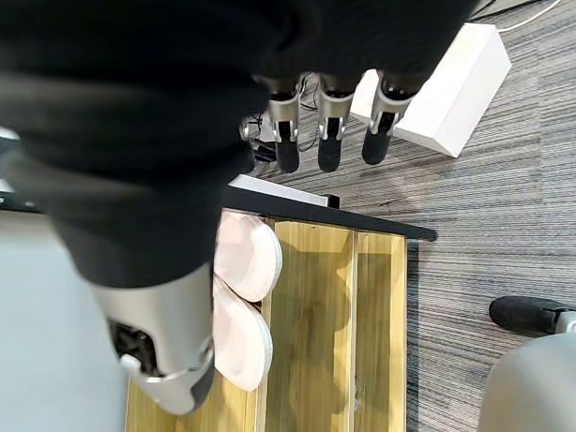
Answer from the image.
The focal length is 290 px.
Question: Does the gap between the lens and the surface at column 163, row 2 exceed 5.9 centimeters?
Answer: No

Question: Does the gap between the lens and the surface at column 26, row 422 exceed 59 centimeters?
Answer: No

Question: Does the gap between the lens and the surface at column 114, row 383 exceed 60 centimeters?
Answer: No

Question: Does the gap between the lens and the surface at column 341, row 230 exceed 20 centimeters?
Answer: Yes

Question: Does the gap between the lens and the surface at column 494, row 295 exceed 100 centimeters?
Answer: No

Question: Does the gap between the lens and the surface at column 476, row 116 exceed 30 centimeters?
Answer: Yes

